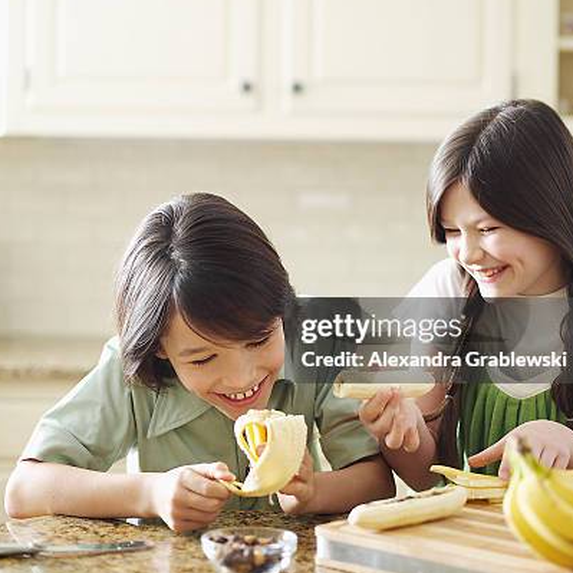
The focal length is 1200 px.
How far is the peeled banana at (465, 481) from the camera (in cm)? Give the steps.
Opposite edges: (432, 471), (506, 486)
True span ≈ 7.4 cm
Apparent span = √((506 − 432)² + (486 − 471)²) = 76 px
Depth = focal length × true span / apparent span = 1200 × 7.4 / 76 = 116.8 cm
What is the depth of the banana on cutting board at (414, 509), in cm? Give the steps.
Opposite edges: (348, 523), (467, 497)
True span ≈ 10.8 cm
Apparent span = √((467 − 348)² + (523 − 497)²) = 122 px
Depth = focal length × true span / apparent span = 1200 × 10.8 / 122 = 106.2 cm
